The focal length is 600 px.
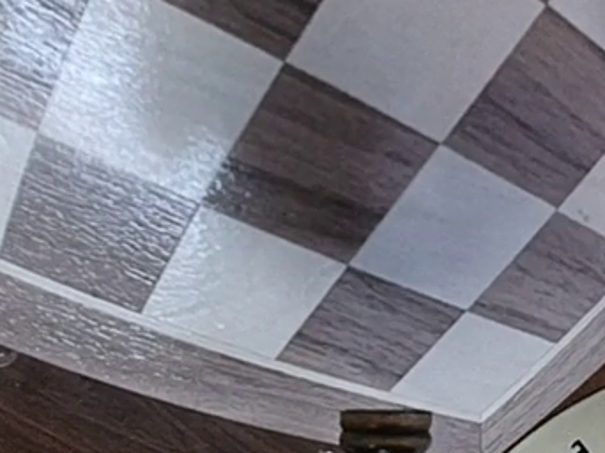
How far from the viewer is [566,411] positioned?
198 mm

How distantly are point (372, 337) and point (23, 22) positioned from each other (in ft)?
0.30

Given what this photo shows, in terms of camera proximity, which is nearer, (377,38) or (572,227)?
(377,38)

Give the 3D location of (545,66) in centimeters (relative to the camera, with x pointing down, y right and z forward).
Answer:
(-2.7, 4.0, 9.2)

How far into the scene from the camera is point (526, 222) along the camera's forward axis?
11.1cm

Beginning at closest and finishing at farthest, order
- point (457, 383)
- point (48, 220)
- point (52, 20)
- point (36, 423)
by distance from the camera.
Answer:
point (52, 20) < point (48, 220) < point (457, 383) < point (36, 423)

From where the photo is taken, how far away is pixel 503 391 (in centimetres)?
14.5

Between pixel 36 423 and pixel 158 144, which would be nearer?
pixel 158 144

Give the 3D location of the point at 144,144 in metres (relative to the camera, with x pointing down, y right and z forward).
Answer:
(-0.013, -0.026, 0.095)

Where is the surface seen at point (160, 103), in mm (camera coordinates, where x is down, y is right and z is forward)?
(-19, -22, 90)

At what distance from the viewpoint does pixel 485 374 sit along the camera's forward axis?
139 mm

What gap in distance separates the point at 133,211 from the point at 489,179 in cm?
6.4

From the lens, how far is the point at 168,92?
90 millimetres

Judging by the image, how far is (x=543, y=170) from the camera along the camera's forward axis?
10.4 centimetres

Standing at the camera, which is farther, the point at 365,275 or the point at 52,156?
the point at 365,275

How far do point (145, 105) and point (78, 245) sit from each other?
32 millimetres

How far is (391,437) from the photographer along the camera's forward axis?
9.0 centimetres

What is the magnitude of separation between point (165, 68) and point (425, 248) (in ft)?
0.19

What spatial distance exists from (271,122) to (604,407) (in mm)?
168

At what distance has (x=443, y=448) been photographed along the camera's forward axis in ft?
0.52

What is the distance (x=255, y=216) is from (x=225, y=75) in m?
0.03

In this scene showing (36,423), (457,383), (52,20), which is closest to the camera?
(52,20)

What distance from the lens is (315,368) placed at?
5.17 inches
